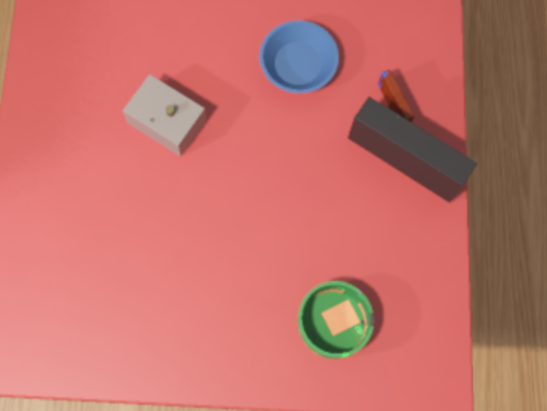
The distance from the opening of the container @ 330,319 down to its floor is 34 mm.
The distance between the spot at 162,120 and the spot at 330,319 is 275 mm.
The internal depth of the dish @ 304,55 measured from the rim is 20 mm.
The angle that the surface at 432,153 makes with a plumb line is 89°.
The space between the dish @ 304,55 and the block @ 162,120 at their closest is 80 mm.
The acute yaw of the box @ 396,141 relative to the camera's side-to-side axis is 34°.
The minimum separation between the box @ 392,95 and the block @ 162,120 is 198 mm.
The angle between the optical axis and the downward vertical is 14°.
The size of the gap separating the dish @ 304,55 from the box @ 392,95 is 49 mm.
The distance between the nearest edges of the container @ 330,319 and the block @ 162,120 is 206 mm.
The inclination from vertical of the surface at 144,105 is 90°.
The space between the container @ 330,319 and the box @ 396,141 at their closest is 142 mm.
